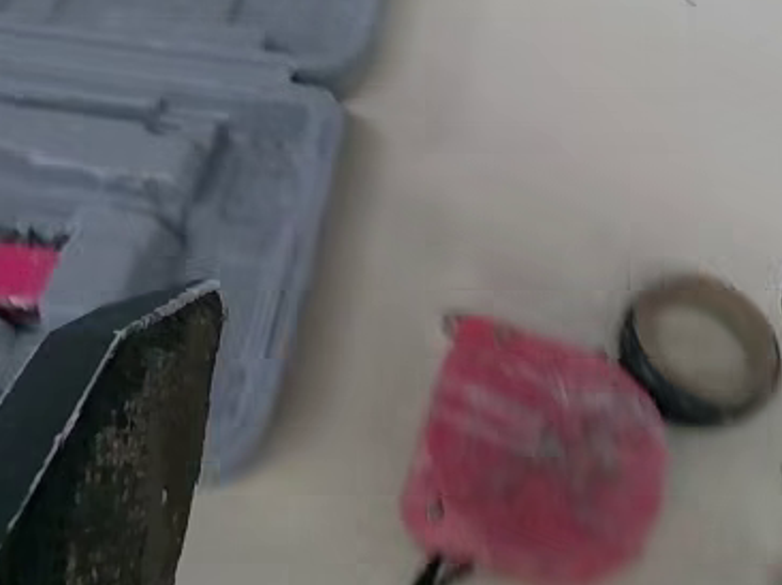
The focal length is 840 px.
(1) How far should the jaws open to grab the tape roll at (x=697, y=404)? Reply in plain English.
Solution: The tape roll at (x=697, y=404) has a width of 4.2 cm.
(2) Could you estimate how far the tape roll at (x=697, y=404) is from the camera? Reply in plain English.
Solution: In camera coordinates, the tape roll at (x=697, y=404) has a depth of 21.2 cm.
